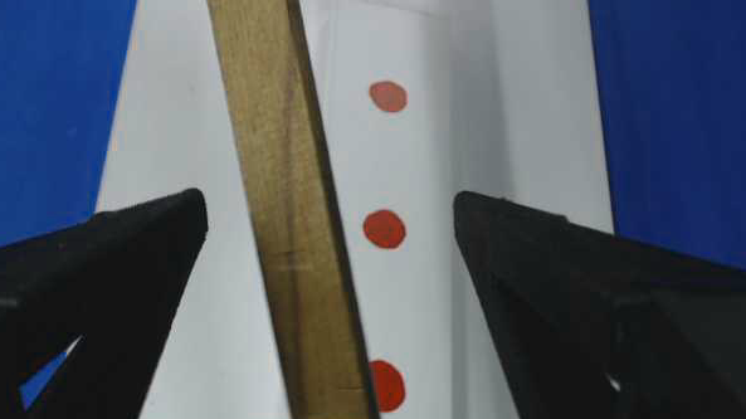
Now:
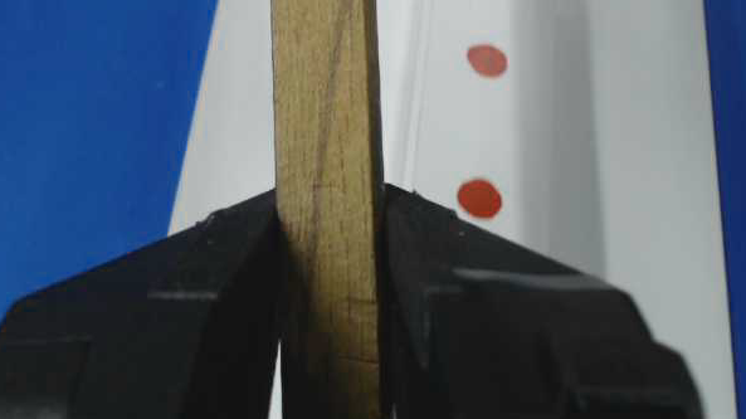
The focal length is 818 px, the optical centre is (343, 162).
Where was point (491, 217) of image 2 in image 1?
[397, 245]
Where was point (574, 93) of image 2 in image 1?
[474, 125]
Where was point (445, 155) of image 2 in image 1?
[352, 188]
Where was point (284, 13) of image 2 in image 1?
moved
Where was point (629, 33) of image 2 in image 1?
[524, 66]
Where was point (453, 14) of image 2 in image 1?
[356, 53]
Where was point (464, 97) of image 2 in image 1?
[369, 132]
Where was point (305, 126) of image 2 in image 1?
moved
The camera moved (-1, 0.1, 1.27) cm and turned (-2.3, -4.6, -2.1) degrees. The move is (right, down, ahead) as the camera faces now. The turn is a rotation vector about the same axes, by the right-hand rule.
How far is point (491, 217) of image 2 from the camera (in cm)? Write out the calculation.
In image 1: (397, 245)
Lens distortion: small
Corrected for the turn = (397, 245) rotated by (2.3, 4.6, 2.1) degrees = (461, 216)
Parallax in x = 461 - 491 = -30 px
Pixels from centre = 461 - 343 = 118 px
Depth = (focal length * move right - pixels from centre * move ahead) / parallax = (818 * (-1) - 118 * 1.27) / (-30) = (-818 - 149.86) / (-30) = -967.86 / (-30) = 32.3 cm
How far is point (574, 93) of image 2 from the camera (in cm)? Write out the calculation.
In image 1: (474, 125)
Lens distortion: small
Corrected for the turn = (474, 125) rotated by (2.3, 4.6, 2.1) degrees = (545, 97)
Parallax in x = 545 - 574 = -29 px
Pixels from centre = 545 - 343 = 202 px
Depth = (focal length * move right - pixels from centre * move ahead) / parallax = (818 * (-1) - 202 * 1.27) / (-29) = (-818 - 256.54) / (-29) = -1074.54 / (-29) = 37.1 cm
